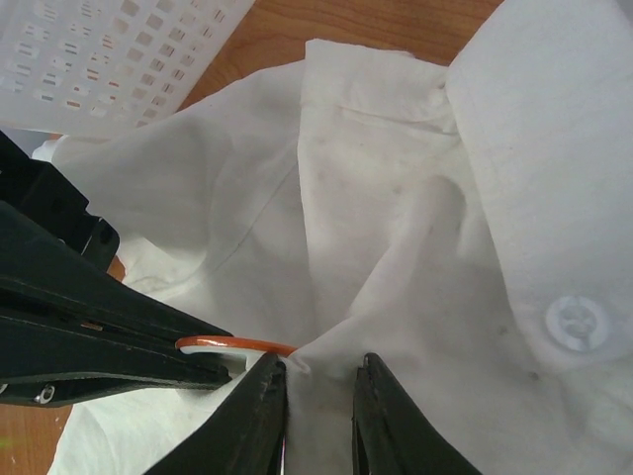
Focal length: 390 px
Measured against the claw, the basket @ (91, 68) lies left.
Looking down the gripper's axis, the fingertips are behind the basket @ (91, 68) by 14.7 centimetres.
